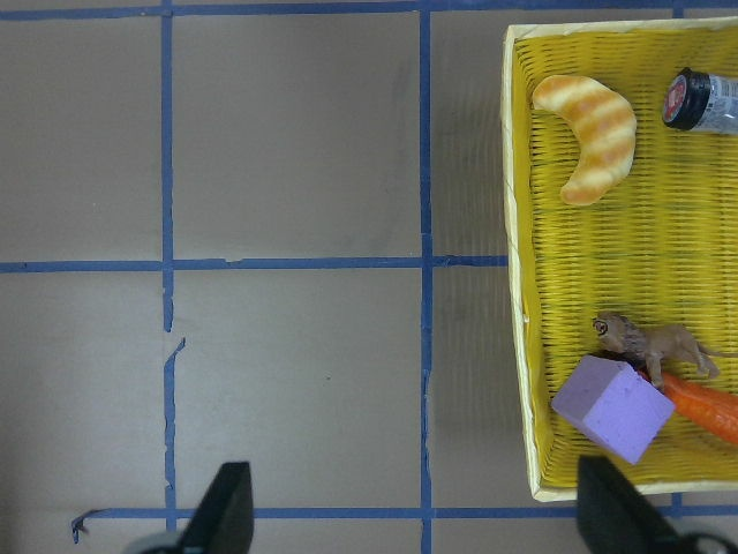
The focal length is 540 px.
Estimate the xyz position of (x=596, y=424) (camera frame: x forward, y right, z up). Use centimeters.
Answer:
(41.9, 17.7, -11.4)

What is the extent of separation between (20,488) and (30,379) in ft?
0.35

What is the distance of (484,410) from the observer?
497 mm

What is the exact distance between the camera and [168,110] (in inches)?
19.63

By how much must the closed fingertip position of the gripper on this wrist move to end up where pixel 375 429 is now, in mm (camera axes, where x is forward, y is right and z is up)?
(339, -8, -83)

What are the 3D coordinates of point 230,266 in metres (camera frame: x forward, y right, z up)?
(0.500, -0.131, 0.012)

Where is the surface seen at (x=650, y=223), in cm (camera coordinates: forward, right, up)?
(48.5, 25.5, 5.0)

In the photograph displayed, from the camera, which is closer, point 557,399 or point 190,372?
point 557,399

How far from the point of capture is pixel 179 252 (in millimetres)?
501

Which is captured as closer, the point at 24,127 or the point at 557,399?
the point at 557,399

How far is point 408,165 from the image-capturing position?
0.49m

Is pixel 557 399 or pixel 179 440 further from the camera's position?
pixel 179 440

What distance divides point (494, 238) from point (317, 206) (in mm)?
166

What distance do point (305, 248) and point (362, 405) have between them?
0.511 ft

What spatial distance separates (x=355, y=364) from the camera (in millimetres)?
499

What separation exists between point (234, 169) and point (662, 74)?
397mm

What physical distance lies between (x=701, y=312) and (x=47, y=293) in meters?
0.61

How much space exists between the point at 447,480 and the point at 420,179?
0.28 metres

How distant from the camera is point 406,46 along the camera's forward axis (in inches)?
19.38

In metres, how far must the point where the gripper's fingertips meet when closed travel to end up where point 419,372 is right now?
0.34

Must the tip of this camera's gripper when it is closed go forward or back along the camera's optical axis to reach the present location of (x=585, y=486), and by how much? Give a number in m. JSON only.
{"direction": "back", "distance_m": 0.021}

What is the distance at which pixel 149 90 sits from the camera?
0.50 metres

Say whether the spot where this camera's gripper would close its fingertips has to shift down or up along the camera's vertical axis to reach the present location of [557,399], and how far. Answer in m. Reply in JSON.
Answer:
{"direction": "down", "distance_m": 0.048}

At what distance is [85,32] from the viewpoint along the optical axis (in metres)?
0.50

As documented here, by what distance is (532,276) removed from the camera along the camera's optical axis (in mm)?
466
